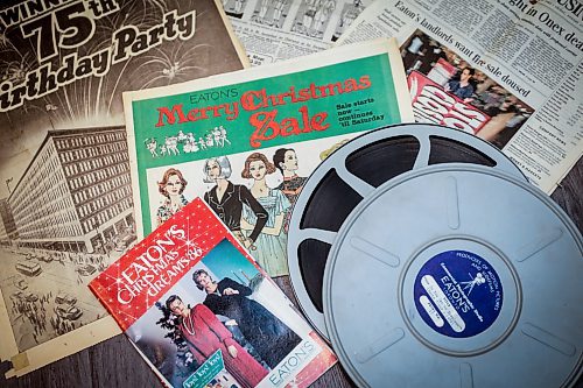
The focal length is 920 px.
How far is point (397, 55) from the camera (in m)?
1.00
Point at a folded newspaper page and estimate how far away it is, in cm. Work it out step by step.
Location: (257, 139)
Edges: (133, 192), (404, 73)
Size in the image = sqrt((404 - 133)**2 + (192 - 73)**2) = 296 px
Actual size ~ 32.1 cm
Distance from the camera = focal length * actual size / size in the image = 920 * 32.1 / 296 = 99.8 cm
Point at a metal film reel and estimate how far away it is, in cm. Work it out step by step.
Location: (363, 182)
Edges: (288, 256), (449, 128)
Size in the image = sqrt((449 - 288)**2 + (256 - 128)**2) = 206 px
Actual size ~ 21.1 cm
Distance from the camera = focal length * actual size / size in the image = 920 * 21.1 / 206 = 94.2 cm
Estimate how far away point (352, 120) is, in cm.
99.3
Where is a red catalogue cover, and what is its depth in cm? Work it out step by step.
Location: (208, 310)
Edges: (124, 256), (315, 378)
Size in the image = sqrt((315 - 124)**2 + (378 - 256)**2) = 227 px
Actual size ~ 23.9 cm
Distance from the camera = focal length * actual size / size in the image = 920 * 23.9 / 227 = 96.9 cm
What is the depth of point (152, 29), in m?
1.02
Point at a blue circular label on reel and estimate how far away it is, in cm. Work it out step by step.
Location: (458, 294)
Edges: (421, 267), (494, 319)
Size in the image = sqrt((494 - 421)**2 + (319 - 267)**2) = 90 px
Actual size ~ 8.8 cm
Distance from the camera = focal length * actual size / size in the image = 920 * 8.8 / 90 = 90.0 cm
